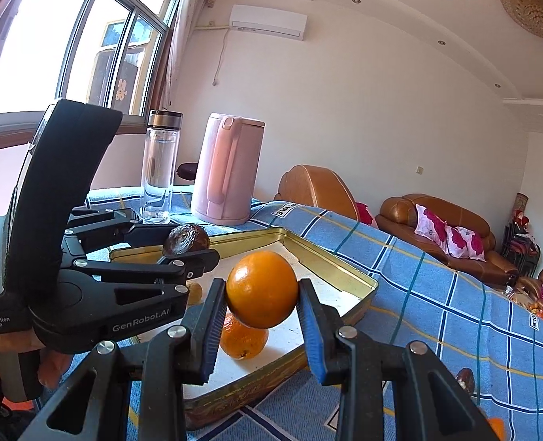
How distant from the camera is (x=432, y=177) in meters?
2.524

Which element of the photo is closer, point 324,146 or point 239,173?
point 239,173

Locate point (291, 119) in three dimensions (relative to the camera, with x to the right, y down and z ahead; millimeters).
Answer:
(212, -1055, 2387)

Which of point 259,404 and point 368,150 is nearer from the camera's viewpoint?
point 259,404

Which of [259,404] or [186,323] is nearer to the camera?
[186,323]

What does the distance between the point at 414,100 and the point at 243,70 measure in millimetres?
1996

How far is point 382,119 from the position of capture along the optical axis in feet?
7.702

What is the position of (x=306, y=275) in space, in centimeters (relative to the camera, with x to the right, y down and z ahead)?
(5.5, 8.4, 36.5)

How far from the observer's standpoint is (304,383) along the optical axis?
0.607 feet

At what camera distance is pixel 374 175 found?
255.5 centimetres

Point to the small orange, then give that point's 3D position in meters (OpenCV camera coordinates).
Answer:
(244, 340), at (-0.021, 0.098, 0.180)

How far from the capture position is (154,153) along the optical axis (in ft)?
1.277

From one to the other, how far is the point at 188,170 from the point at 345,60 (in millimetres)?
2042

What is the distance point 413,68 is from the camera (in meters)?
2.111

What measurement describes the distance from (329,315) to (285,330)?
17.7 centimetres

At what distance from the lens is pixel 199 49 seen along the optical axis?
82.58 inches

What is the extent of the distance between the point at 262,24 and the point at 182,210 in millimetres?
2426

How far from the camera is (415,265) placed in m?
0.384
